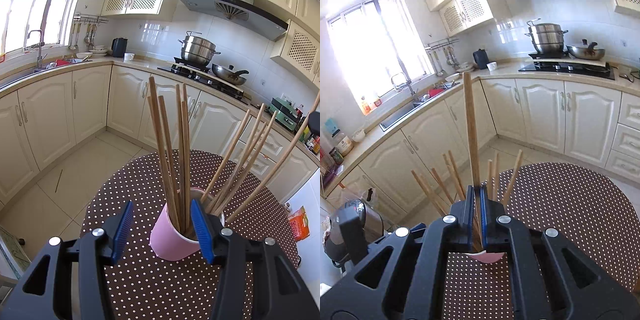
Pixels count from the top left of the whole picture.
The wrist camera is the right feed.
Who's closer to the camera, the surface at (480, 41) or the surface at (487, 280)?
the surface at (487, 280)
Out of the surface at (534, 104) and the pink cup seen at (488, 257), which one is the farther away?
the surface at (534, 104)
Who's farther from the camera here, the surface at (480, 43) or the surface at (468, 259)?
the surface at (480, 43)
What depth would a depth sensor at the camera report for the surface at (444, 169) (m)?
approx. 1.289 m
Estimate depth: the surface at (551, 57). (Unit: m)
approx. 0.807 m
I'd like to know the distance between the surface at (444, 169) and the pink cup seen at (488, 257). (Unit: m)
approx. 1.111 m
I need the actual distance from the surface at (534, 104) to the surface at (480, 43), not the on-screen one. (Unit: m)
approx. 1.168 m
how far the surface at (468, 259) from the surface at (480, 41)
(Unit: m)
approx. 1.998 m
